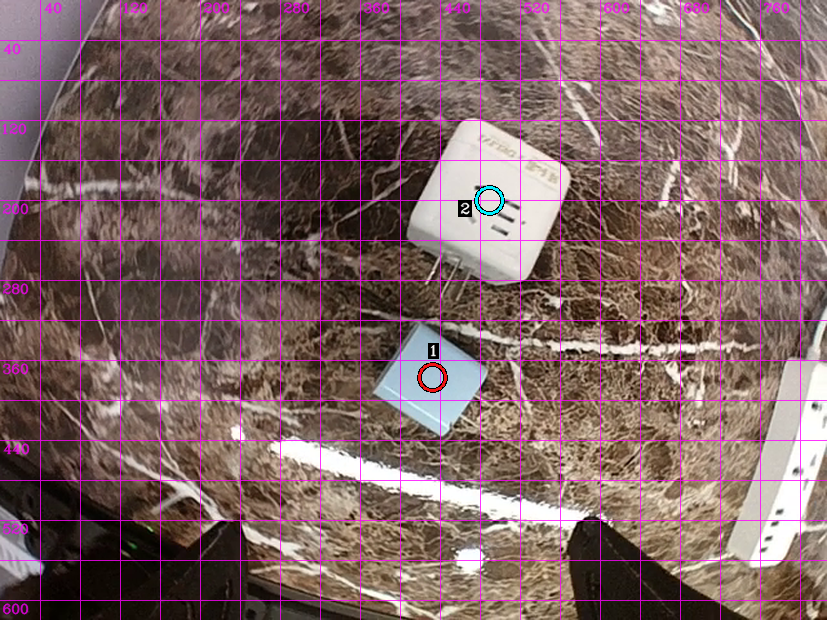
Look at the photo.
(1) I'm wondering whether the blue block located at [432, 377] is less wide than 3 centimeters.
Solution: No.
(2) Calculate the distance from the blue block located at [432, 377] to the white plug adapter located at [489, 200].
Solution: Around 8.6 centimeters.
